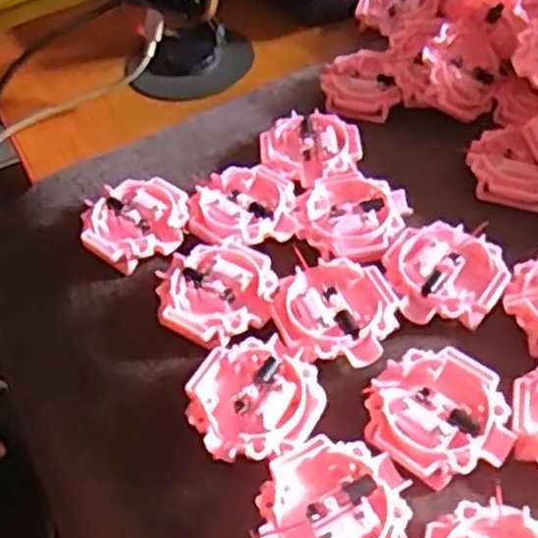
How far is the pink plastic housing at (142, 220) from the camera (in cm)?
38.9
